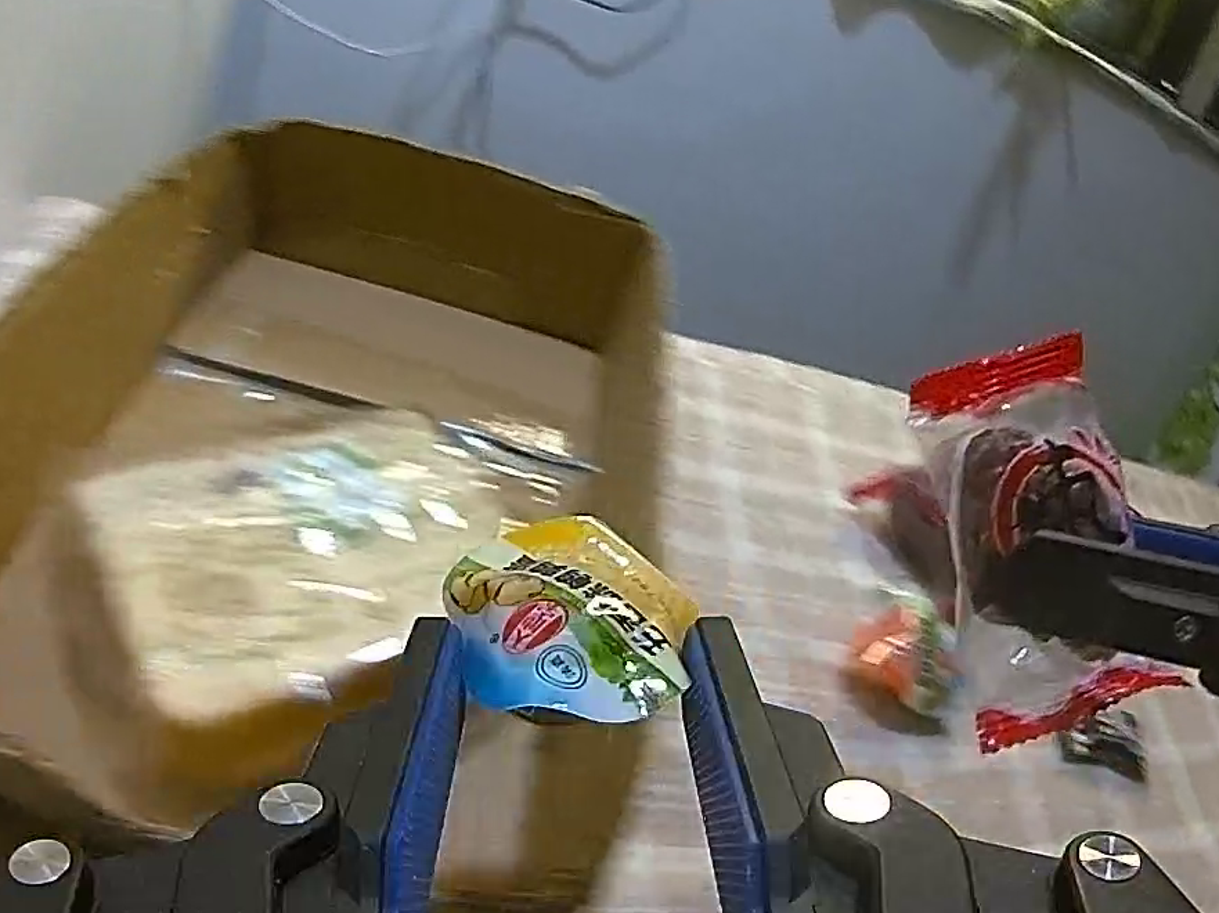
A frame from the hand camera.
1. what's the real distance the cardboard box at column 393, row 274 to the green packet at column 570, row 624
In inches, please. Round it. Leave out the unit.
10
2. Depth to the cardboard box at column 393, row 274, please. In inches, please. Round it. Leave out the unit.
13
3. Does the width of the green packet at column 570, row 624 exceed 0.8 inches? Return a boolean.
true
